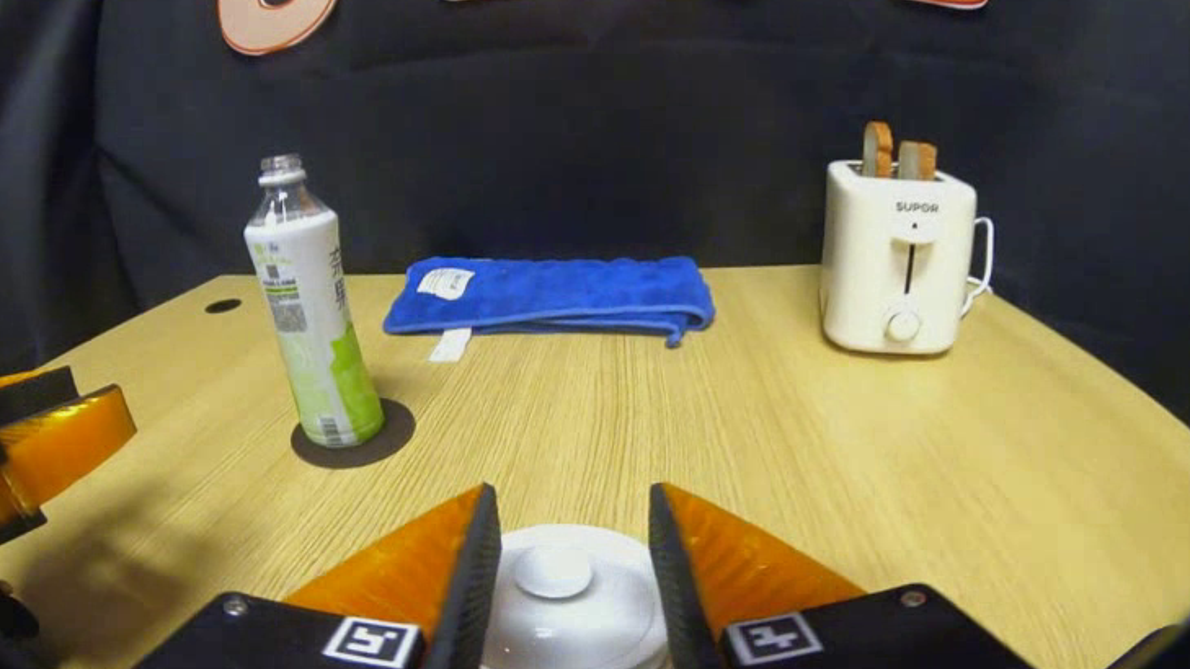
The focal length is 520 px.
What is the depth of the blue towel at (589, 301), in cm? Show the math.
True span ≈ 35.0 cm
Opposite edges: (394, 301), (710, 301)
Apparent span = 710 − 394 = 316 px
Depth = focal length × true span ÷ apparent span = 520 × 35.0 ÷ 316 = 57.6 cm
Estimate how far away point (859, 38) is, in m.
0.50
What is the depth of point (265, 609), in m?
0.06
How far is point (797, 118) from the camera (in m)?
0.56
